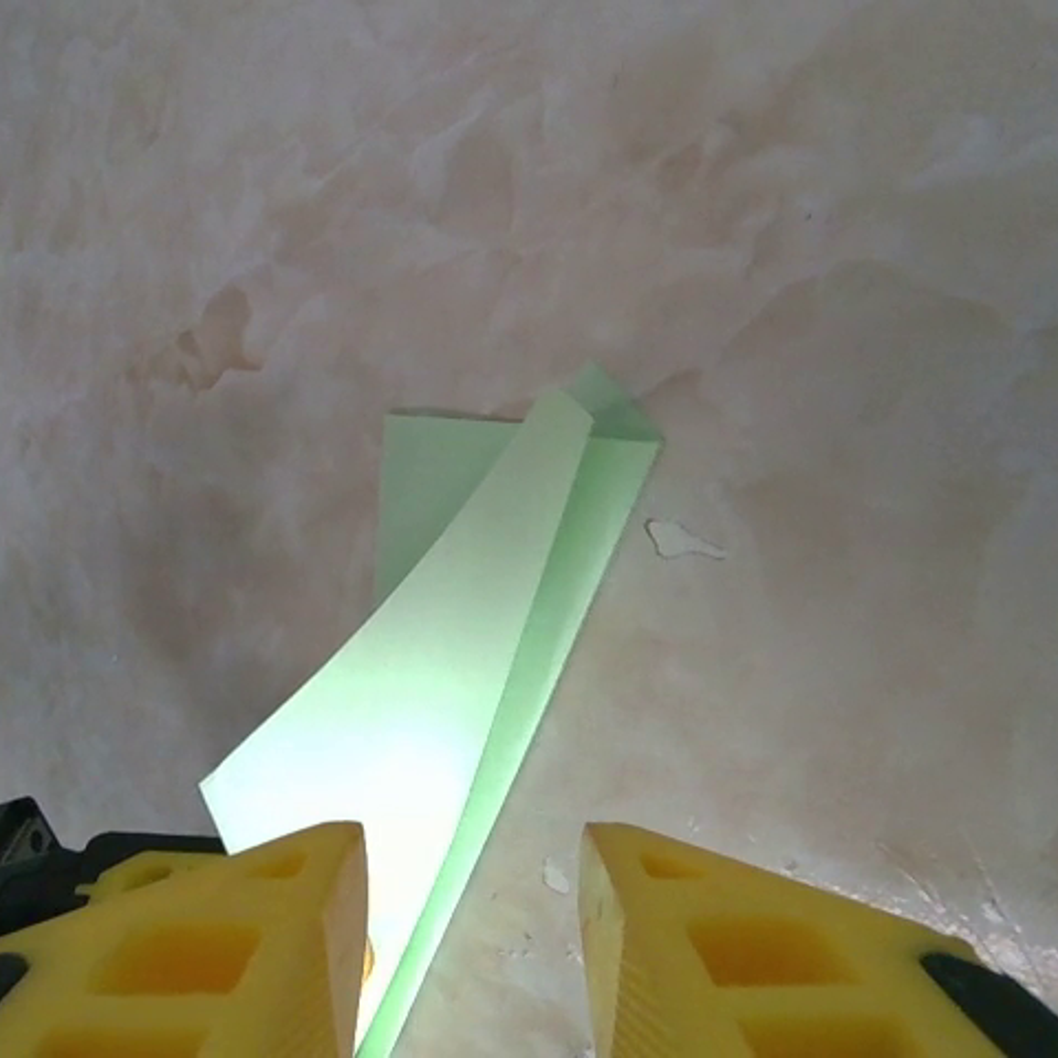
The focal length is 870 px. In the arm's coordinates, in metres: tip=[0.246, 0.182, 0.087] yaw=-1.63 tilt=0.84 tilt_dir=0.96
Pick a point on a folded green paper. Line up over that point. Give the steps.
Folded green paper: pixel (470, 640)
Going straight down, the gripper lands at: (780, 725)
Error right in the picture ≈ -0.069 m
Error up in the picture ≈ 0.008 m
Picture right, in the arm's axes = (cos(yaw), sin(yaw)) = (cos(-1.63), sin(-1.63)) = (-0.059, -0.998)
Picture up, in the arm's axes = (-sin(yaw), cos(yaw)) = (0.998, -0.059)
Move = error right * picture right + error up * picture up = -0.069 * (-0.059, -0.998) + 0.008 * (0.998, -0.059) = (0.012, 0.068) m
New position = tip + move = (0.246, 0.182) + (0.012, 0.068) = (0.258, 0.250) m
Distance to move = sqrt(0.012^2 + 0.068^2) = 0.069 m
Lined up already (within 0.02 m)? 0.069 >= 0.02, so no
